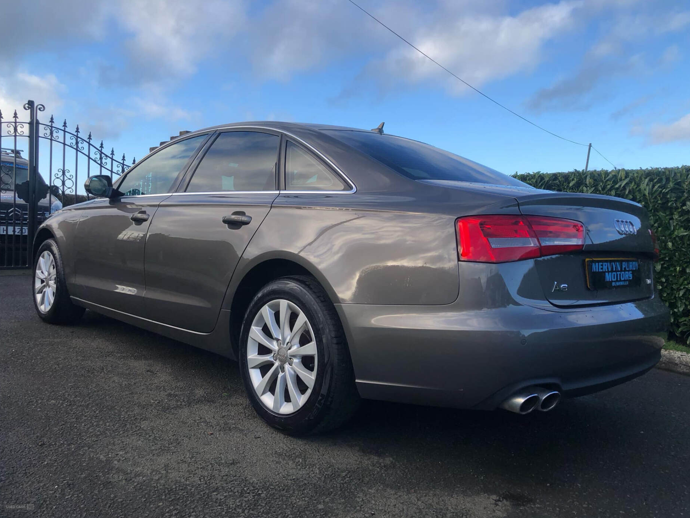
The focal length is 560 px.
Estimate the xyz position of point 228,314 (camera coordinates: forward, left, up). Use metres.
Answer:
(2.99, 0.62, -0.30)

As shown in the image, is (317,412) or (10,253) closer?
(317,412)

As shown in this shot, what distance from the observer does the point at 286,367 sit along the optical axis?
2631 mm

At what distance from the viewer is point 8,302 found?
5828mm

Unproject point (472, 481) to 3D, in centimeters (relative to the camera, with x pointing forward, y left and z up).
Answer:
(229, -52, -90)

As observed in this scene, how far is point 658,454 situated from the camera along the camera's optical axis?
266 centimetres

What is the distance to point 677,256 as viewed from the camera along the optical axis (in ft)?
15.8

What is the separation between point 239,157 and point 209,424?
1.54 m

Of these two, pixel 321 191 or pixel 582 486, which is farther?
pixel 321 191

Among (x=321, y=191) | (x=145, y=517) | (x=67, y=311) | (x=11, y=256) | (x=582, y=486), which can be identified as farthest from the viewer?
(x=11, y=256)

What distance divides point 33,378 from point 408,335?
2.40 meters

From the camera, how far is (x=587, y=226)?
91.1 inches

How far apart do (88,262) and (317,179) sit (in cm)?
230

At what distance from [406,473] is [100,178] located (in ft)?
10.1

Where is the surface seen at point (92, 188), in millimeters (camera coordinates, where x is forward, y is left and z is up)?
(4079, 1833, 508)

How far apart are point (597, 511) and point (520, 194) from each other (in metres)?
1.24

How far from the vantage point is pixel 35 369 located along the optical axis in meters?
3.49

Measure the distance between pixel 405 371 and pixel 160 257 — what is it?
187 cm

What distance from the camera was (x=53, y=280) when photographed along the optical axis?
15.3 ft

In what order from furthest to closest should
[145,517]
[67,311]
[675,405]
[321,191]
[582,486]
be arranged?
[67,311] → [675,405] → [321,191] → [582,486] → [145,517]

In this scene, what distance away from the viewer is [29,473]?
218 centimetres

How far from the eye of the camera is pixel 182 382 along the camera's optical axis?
3.40 m

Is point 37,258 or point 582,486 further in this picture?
point 37,258
